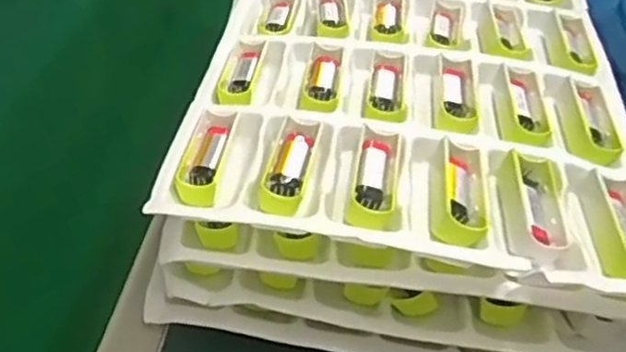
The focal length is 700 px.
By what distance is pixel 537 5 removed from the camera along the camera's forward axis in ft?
2.19

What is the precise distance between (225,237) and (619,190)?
0.26 metres

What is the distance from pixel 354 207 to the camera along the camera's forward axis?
44.0 centimetres

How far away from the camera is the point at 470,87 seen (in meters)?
0.55

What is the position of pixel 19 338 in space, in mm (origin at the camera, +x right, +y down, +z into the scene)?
(-293, 163, 674)

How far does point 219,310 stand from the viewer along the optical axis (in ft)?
1.55

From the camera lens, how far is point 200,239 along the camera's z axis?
17.84 inches

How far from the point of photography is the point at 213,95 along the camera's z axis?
52.6cm

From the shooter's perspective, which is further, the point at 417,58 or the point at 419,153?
the point at 417,58

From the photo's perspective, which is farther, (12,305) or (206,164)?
(12,305)

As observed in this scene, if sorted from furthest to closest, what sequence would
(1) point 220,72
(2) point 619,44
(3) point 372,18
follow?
(2) point 619,44
(3) point 372,18
(1) point 220,72

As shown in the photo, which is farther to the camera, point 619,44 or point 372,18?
point 619,44

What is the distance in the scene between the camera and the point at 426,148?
19.79 inches

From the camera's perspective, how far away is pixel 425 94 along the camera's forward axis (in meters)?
0.58

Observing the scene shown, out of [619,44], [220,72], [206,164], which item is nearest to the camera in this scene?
[206,164]

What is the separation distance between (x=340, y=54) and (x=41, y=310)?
39.9cm

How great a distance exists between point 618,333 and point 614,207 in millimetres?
80

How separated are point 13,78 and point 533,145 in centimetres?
68.8

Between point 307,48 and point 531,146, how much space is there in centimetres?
19.2

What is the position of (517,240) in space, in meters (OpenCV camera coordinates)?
(0.121, 0.039, 0.452)

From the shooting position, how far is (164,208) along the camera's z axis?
1.403 ft

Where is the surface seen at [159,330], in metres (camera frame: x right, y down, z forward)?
(-0.107, 0.106, 0.479)

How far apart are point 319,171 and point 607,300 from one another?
0.18 metres
